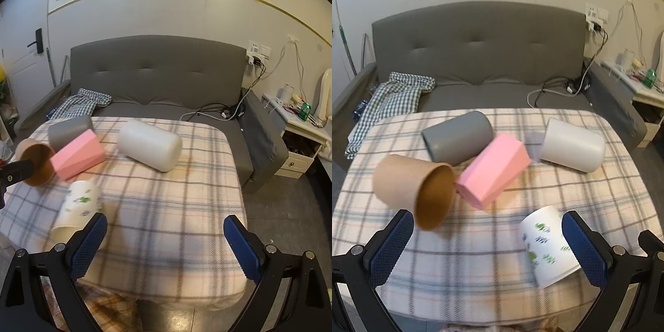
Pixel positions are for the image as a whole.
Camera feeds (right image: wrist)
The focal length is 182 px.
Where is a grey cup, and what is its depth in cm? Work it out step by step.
Location: (458, 138)
Opposite edges: (428, 152), (492, 127)
Span in the image = sqrt((492 - 428)**2 + (152 - 127)**2) = 69 px
Actual span ~ 10.3 cm
Distance = focal length * actual span / span in the image = 182 * 10.3 / 69 = 27.2 cm
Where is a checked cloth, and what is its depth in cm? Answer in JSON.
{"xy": [390, 99], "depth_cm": 70.7}
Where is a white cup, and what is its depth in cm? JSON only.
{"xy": [573, 145], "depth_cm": 24.9}
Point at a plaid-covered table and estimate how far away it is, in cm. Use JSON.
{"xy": [481, 270], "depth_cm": 19.1}
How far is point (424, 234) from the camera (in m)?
0.221
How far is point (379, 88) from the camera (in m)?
0.725
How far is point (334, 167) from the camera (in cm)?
94.6
